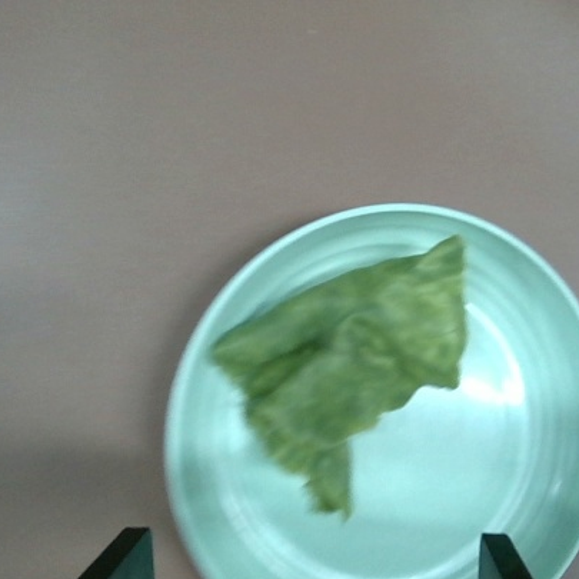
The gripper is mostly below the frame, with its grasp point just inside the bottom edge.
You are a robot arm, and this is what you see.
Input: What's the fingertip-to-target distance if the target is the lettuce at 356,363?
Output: 8.9cm
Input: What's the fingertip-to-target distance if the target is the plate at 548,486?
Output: 14.9cm
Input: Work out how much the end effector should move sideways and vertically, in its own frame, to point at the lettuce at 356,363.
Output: 1.2cm to the right and 5.0cm up
